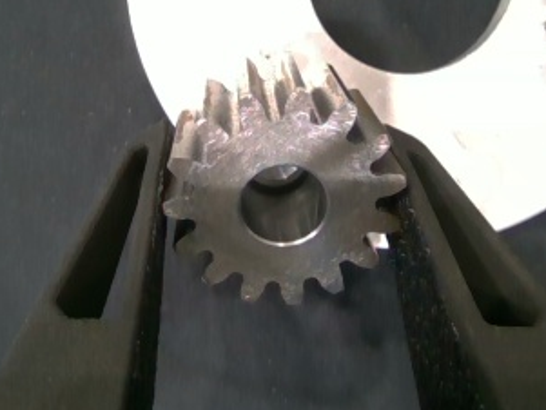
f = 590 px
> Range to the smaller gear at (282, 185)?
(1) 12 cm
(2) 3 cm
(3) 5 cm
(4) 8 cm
1
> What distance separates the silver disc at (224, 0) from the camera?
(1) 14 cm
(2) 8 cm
1
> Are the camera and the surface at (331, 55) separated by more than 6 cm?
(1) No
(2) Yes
2
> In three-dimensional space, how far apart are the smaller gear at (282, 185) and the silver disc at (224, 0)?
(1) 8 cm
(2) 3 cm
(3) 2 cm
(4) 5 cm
4
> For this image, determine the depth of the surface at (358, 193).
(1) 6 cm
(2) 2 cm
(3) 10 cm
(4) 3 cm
3
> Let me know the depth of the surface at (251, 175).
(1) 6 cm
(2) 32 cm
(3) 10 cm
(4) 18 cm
3
